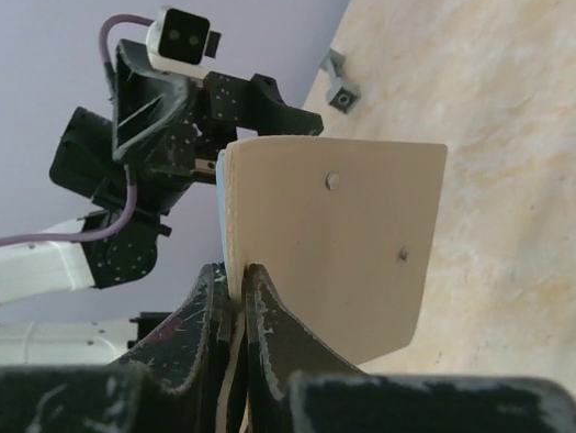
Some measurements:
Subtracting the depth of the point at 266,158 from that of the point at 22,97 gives 54 centimeters.
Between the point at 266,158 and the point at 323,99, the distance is 62 centimeters.
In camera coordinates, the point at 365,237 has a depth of 19 centimeters.
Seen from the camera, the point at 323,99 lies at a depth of 74 centimeters.
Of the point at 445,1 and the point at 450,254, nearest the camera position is the point at 450,254.
